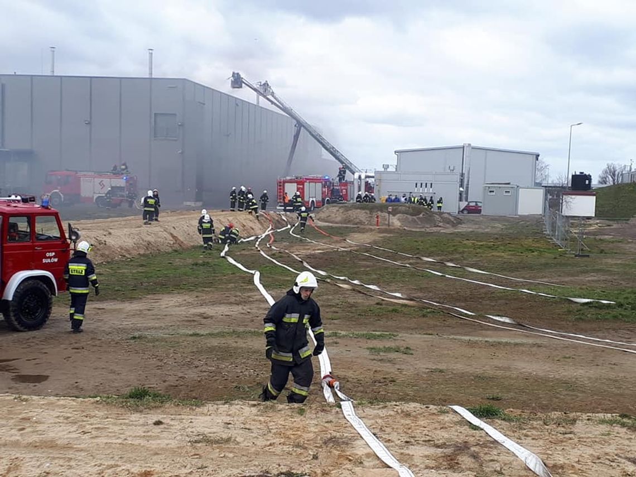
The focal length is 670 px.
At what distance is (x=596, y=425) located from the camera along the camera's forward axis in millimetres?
6941

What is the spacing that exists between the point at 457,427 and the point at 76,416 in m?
3.79

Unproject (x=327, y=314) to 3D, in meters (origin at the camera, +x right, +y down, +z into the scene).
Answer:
(0.20, 1.64, 14.34)

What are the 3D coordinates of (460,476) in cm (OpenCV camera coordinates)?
(116, 193, 543)

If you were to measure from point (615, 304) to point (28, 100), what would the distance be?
5986cm

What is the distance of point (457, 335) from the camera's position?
1246 cm

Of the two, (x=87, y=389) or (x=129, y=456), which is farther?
(x=87, y=389)

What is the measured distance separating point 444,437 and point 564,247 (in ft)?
78.7

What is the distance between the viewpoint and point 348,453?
5.90 meters

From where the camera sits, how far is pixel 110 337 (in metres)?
11.7

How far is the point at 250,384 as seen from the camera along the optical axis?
884 cm

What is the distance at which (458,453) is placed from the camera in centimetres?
597

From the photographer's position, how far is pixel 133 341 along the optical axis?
37.3 ft

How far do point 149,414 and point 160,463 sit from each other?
1.41m

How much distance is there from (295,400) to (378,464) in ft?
6.93

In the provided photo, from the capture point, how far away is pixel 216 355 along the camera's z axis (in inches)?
408

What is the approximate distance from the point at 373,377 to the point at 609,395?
9.98 feet

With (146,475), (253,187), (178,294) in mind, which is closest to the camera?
(146,475)

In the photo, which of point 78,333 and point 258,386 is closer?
point 258,386

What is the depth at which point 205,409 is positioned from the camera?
23.2 feet

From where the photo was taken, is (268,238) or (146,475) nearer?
(146,475)

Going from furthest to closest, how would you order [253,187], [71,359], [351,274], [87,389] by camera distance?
[253,187] → [351,274] → [71,359] → [87,389]

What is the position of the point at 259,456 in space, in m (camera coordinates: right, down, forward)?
(-0.50, 1.87, 5.74)
